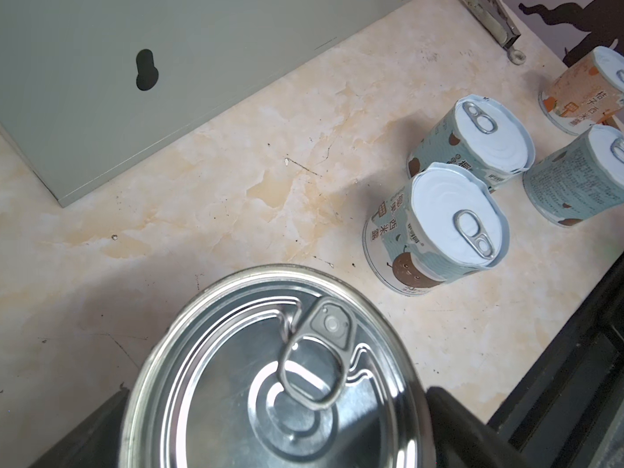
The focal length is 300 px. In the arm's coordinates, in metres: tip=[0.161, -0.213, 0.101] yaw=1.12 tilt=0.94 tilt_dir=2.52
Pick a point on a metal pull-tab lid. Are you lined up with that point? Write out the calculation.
Metal pull-tab lid: at (274, 398)
Going straight down, the gripper lands at: (274, 410)
Offset right in the picture ≈ -0.005 m
Offset up in the picture ≈ 0.003 m
Picture right, in the arm's axes = (cos(yaw), sin(yaw)) = (cos(1.12), sin(1.12)) = (0.436, 0.900)
Picture up, in the arm's axes = (-sin(yaw), cos(yaw)) = (-0.900, 0.436)
Move = offset right × picture right + offset up × picture up = -0.005 × (0.436, 0.900) + 0.003 × (-0.900, 0.436) = (-0.005, -0.003) m
Target = tip + move = (0.161, -0.213) + (-0.005, -0.003) = (0.156, -0.216) m
Length of the move = √((-0.005)² + (-0.003)²) = 0.006 m
Lined up (within 0.02 m)? 0.006 < 0.02, so yes
